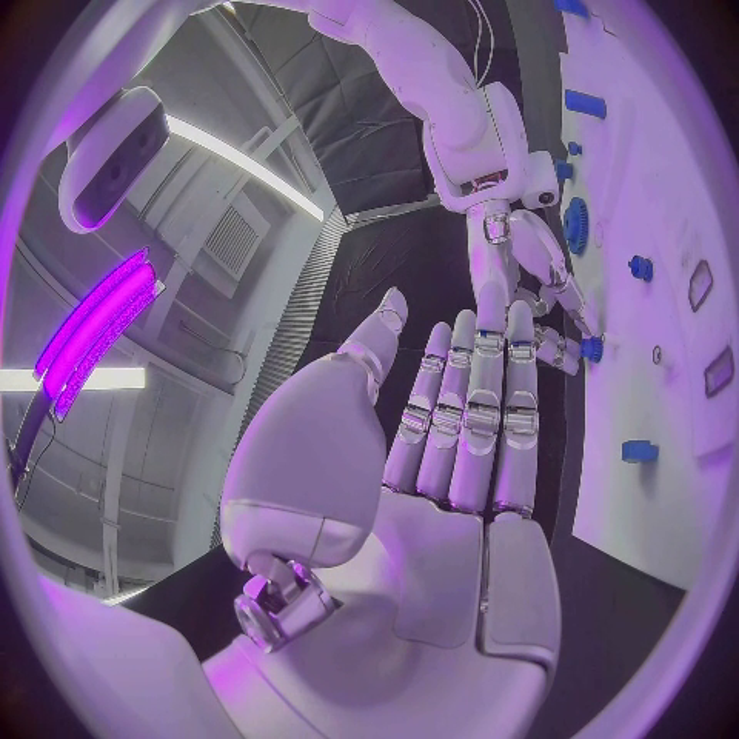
In the real scene, the point at (336,214) and the point at (379,277) are separated by 0.98 m, point to point.
In the real scene, the point at (260,305) and the point at (327,154) are separated by 1.28 m, point to point.
In the real scene, the point at (331,211) and the point at (213,448) are separated by 2.09 m, point to point.
The point at (331,211) has a depth from the camera of 1.78 m.
The point at (368,273) sits 1.20 m from the camera.
